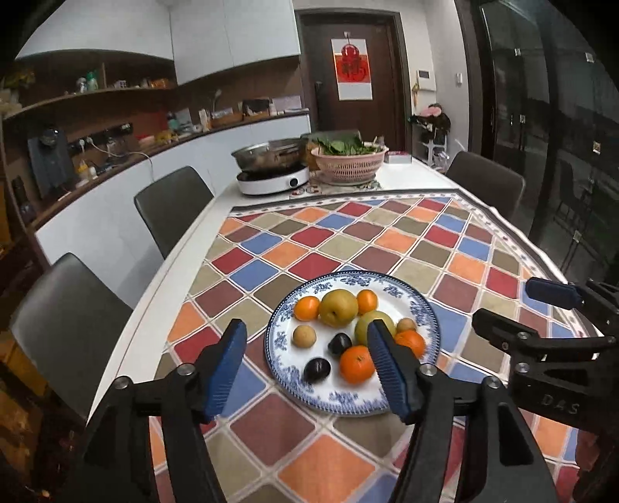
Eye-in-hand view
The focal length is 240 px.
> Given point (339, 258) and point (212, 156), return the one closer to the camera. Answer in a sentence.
Comparing how far point (339, 258) and point (212, 156) are from the camera, the nearer is point (339, 258).
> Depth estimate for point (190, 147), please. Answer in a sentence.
From the viewpoint of this photo, point (190, 147) is 142.2 centimetres away.
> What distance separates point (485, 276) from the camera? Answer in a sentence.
Measured from the camera, point (485, 276) is 33.0 centimetres away.
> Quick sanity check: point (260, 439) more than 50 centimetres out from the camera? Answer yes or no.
no
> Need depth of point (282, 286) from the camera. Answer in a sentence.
Measured from the camera, point (282, 286) is 37.9 centimetres away.
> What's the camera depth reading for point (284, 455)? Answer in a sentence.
In this image, the depth of point (284, 455) is roughly 17.5 centimetres.
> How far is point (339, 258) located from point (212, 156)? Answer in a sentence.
The straight-line distance between point (339, 258) and point (212, 156) is 175.7 centimetres.
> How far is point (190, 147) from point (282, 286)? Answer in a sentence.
Going straight from point (190, 147) to point (282, 286) covers 158.0 centimetres.
